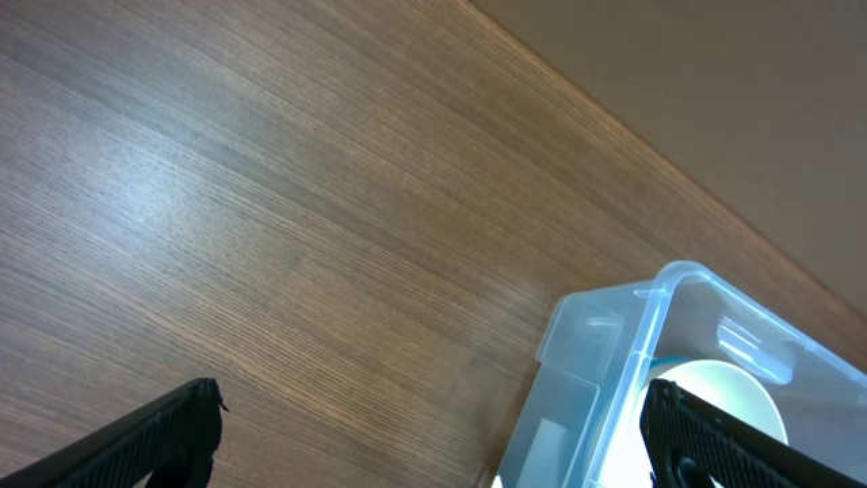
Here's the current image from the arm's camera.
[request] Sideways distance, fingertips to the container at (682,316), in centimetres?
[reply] It's 19.1 cm to the right.
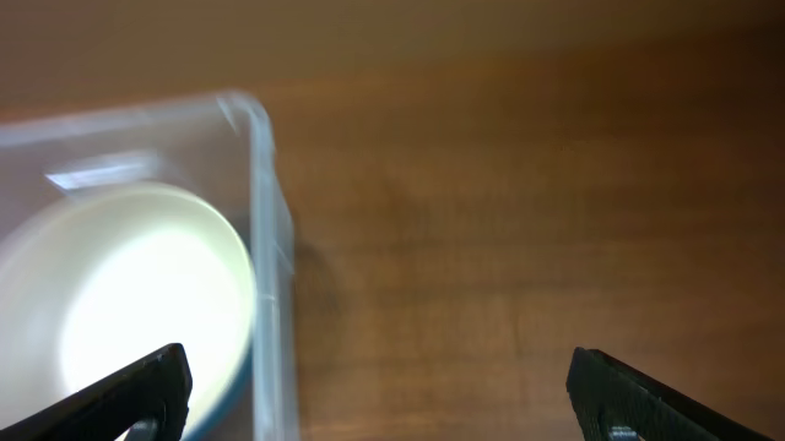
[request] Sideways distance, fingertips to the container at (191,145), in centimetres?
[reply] It's 15.2 cm to the left.
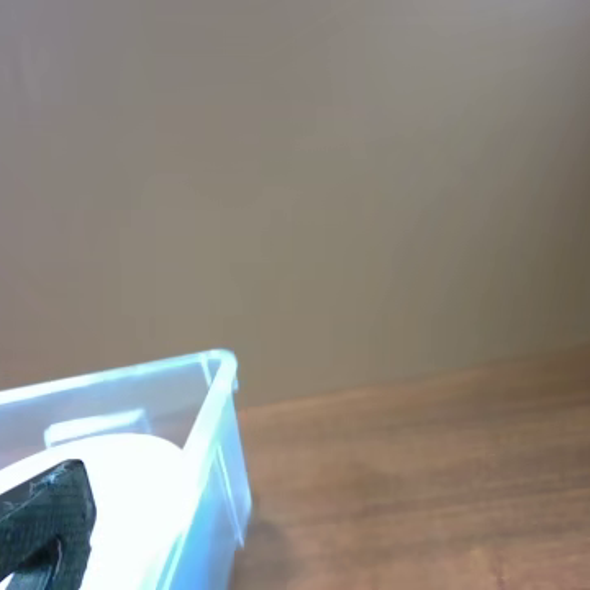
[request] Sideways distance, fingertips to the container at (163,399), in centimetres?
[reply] It's 17.5 cm to the left.
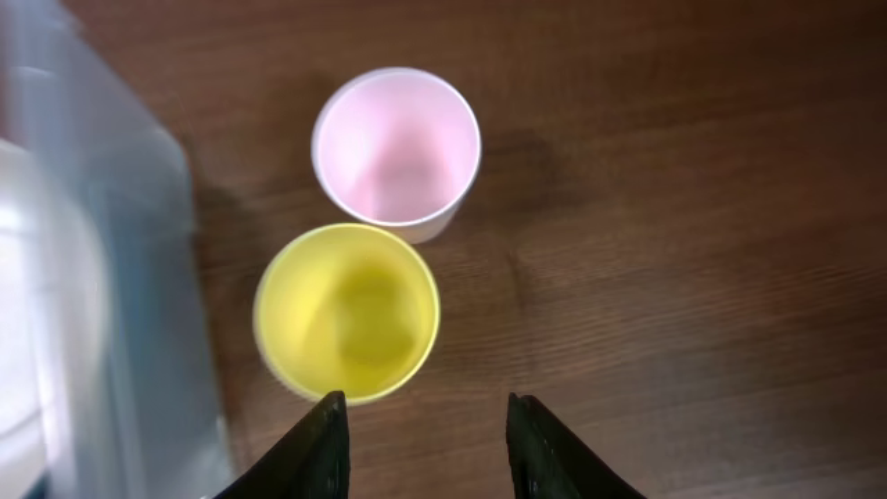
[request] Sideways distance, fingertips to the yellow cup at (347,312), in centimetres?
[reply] It's 5.6 cm to the left.
